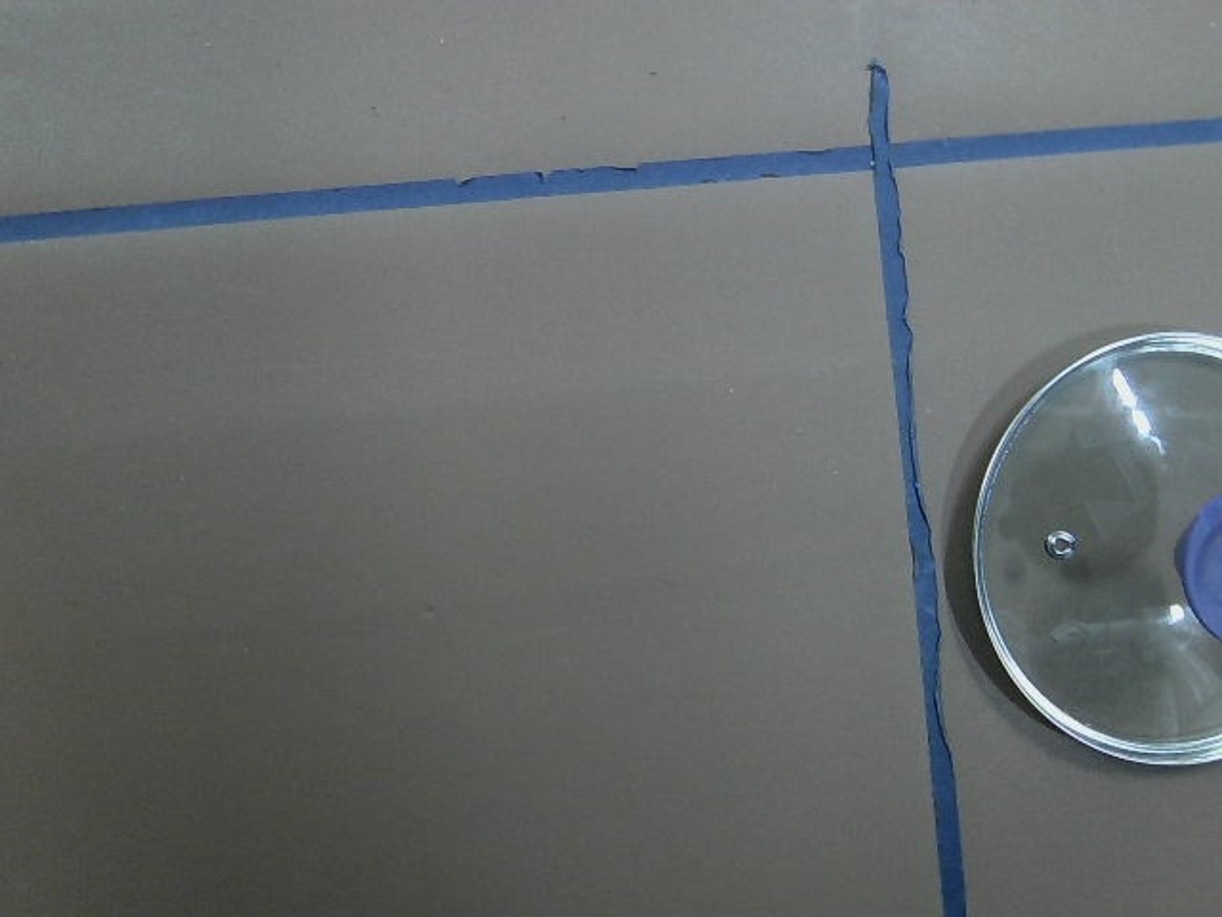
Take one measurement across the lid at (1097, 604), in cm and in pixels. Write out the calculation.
Physical span ≈ 15.6 cm
Edge pixels: (1097, 352), (1097, 747)
Span in the image = 747 − 352 = 395 px
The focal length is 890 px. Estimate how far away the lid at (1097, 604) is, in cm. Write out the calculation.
Depth = focal length × physical span / span in the image = 890 × 15.6 / 395 = 35.1 cm
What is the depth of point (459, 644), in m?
0.341
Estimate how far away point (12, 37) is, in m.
0.330
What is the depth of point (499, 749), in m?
0.342
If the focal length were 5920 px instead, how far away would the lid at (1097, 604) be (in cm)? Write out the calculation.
Depth = focal length × physical span / span in the image = 5920 × 15.6 / 395 = 233.8 cm
